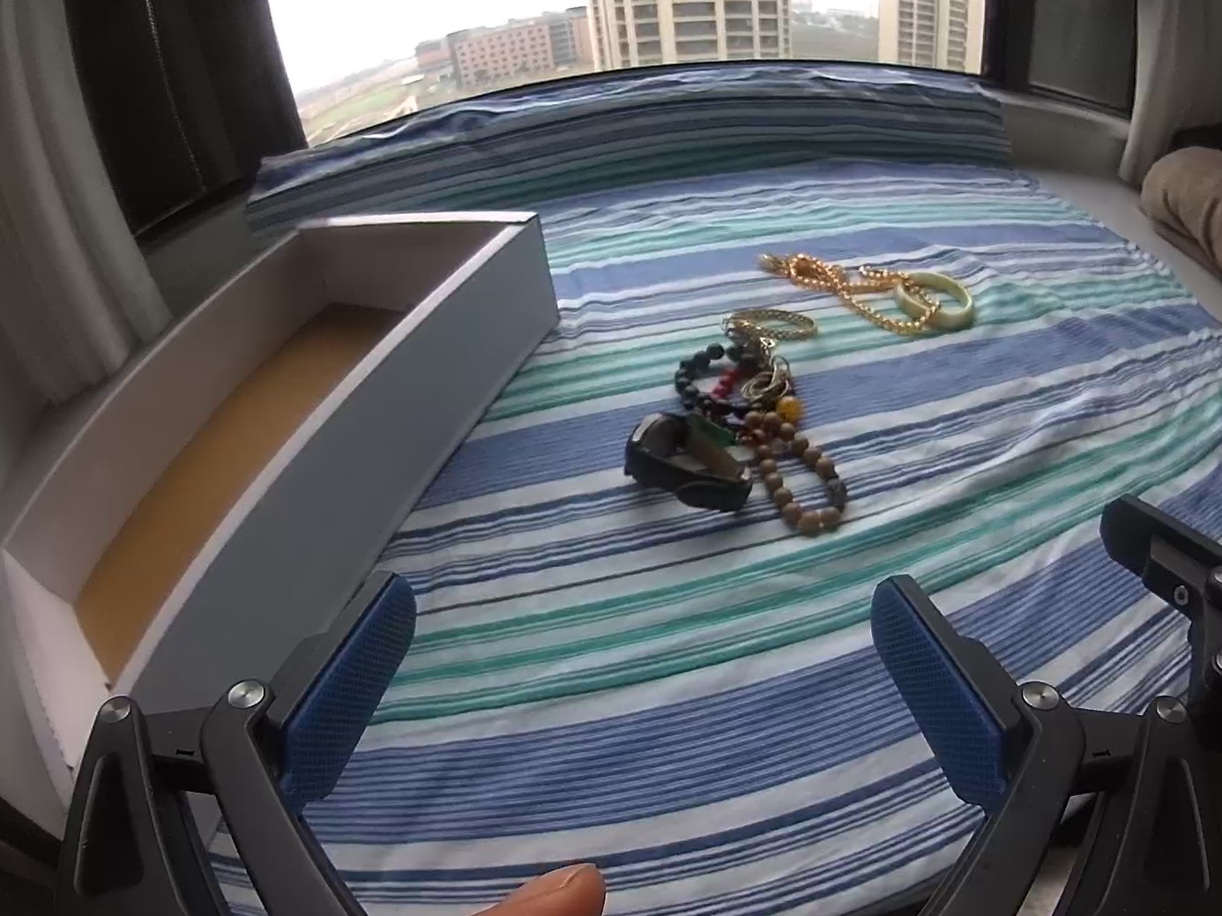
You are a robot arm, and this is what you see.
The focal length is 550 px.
> Which way must the white box at <289, 554> move to be centred horizontally in the photo, right or left?
Right.
> To get to the black watch in this view, which way must the white box at <289, 554> slide, left or right?
Right.
